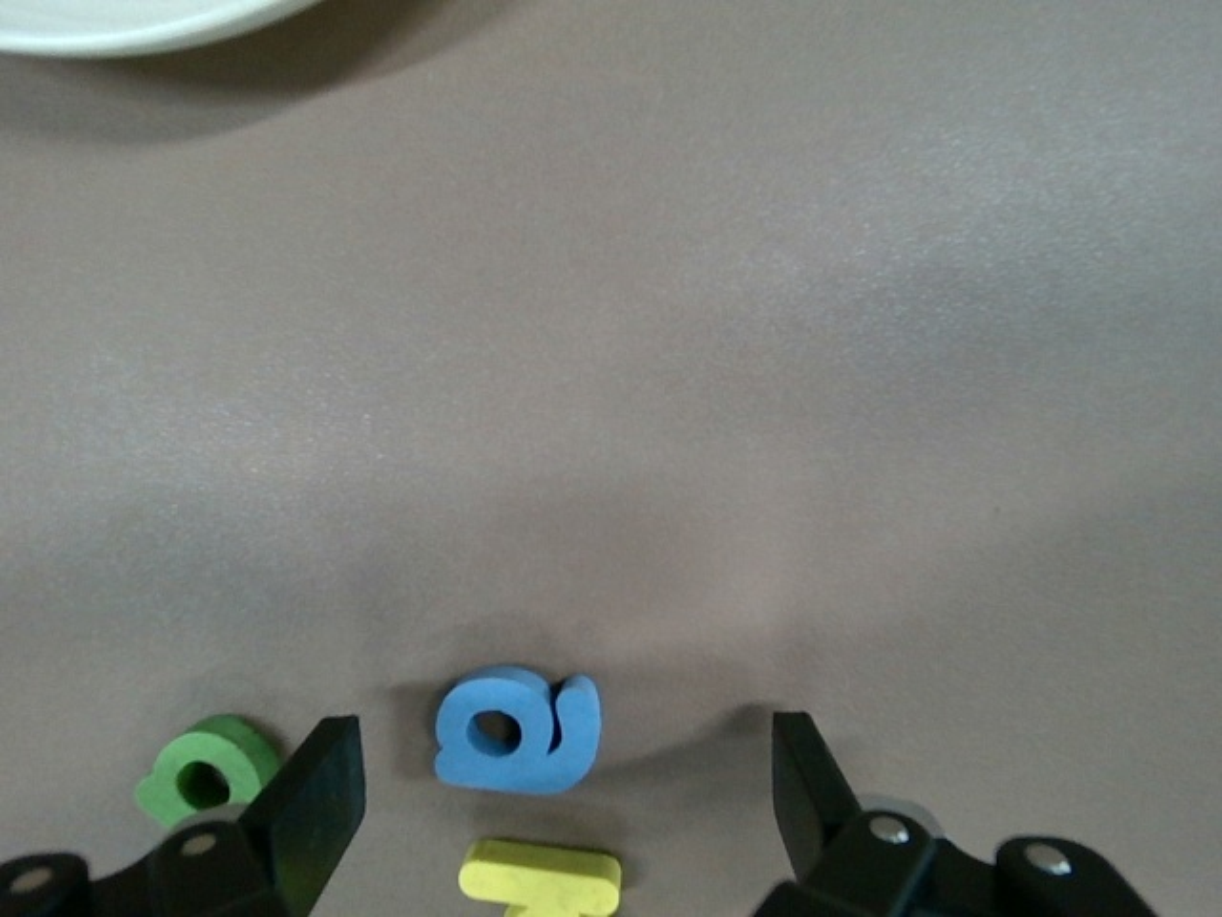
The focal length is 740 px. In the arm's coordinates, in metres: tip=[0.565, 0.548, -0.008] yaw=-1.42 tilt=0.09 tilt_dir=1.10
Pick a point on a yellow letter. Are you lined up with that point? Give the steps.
Yellow letter: at (541, 875)
Going straight down, the gripper lands at: (566, 730)
Gap right in the image ~ -0.004 m
Gap up in the image ~ -0.025 m
Image right, in the arm's axes = (cos(yaw), sin(yaw)) = (cos(-1.42), sin(-1.42)) = (0.150, -0.989)
Image up, in the arm's axes = (-sin(yaw), cos(yaw)) = (0.989, 0.150)
Move = gap right * image right + gap up * image up = -0.004 * (0.150, -0.989) + (-0.025) * (0.989, 0.150) = (-0.025, 0.000) m
New position = tip + move = (0.565, 0.548) + (-0.025, 0.000) = (0.540, 0.548) m
Length of the move = sqrt((-0.025)**2 + 0.000**2) = 0.025 m
Lined up (within 0.02 m)? 0.025 >= 0.02, so no
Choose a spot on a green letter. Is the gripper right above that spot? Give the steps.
Green letter: at (207, 768)
Going straight down, the gripper lands at: (566, 730)
Gap right in the image ~ -0.079 m
Gap up in the image ~ -0.007 m
Image right, in the arm's axes = (cos(yaw), sin(yaw)) = (cos(-1.42), sin(-1.42)) = (0.150, -0.989)
Image up, in the arm's axes = (-sin(yaw), cos(yaw)) = (0.989, 0.150)
Move = gap right * image right + gap up * image up = -0.079 * (0.150, -0.989) + (-0.007) * (0.989, 0.150) = (-0.019, 0.077) m
New position = tip + move = (0.565, 0.548) + (-0.019, 0.077) = (0.546, 0.625) m
Length of the move = sqrt((-0.019)**2 + 0.077**2) = 0.079 m
Lined up (within 0.02 m)? 0.079 >= 0.02, so no
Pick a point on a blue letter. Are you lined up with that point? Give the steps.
Blue letter: at (516, 728)
Going straight down, the gripper lands at: (566, 730)
Gap right in the image ~ -0.010 m
Gap up in the image ~ 0.003 m
Image right, in the arm's axes = (cos(yaw), sin(yaw)) = (cos(-1.42), sin(-1.42)) = (0.150, -0.989)
Image up, in the arm's axes = (-sin(yaw), cos(yaw)) = (0.989, 0.150)
Move = gap right * image right + gap up * image up = -0.010 * (0.150, -0.989) + 0.003 * (0.989, 0.150) = (0.001, 0.010) m
New position = tip + move = (0.565, 0.548) + (0.001, 0.010) = (0.566, 0.558) m
Length of the move = sqrt(0.001**2 + 0.010**2) = 0.010 m
Lined up (within 0.02 m)? 0.010 < 0.02, so yes
